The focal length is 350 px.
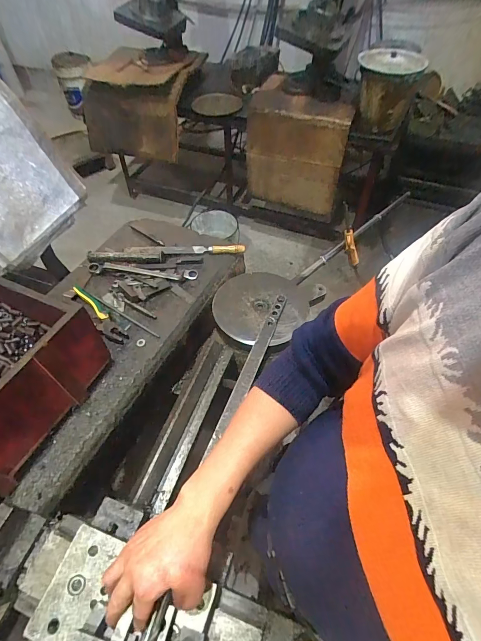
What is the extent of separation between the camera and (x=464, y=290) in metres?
0.234

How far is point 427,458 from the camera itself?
0.711ft

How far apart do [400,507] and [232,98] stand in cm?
180.6

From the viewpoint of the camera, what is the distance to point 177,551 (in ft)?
1.045

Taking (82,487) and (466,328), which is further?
(82,487)

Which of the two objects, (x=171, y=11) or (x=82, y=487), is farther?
(x=171, y=11)

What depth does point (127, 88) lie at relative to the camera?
1559 millimetres

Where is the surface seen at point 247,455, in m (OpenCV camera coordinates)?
(0.007, 0.145, 0.364)

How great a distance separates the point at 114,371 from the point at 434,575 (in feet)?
1.866

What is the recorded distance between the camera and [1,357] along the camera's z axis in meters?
0.543

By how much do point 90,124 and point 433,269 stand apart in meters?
1.985

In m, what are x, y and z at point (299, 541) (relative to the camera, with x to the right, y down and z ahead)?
(0.062, 0.234, 0.356)

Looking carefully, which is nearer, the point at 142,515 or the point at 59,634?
the point at 59,634

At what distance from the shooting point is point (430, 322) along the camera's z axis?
24.2 centimetres

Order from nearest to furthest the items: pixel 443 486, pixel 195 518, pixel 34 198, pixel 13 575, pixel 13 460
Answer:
pixel 443 486 → pixel 195 518 → pixel 13 575 → pixel 13 460 → pixel 34 198

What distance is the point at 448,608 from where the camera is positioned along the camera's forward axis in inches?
7.39

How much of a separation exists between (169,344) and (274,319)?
8.42 inches

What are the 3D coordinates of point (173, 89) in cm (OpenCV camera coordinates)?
(-32.5, -110.7, 170.2)

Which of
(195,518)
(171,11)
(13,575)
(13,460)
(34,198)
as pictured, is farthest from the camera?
(171,11)

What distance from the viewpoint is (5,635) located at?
50.4cm

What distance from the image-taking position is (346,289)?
1891 millimetres

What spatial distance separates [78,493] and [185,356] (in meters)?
0.331

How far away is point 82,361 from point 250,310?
0.321 metres
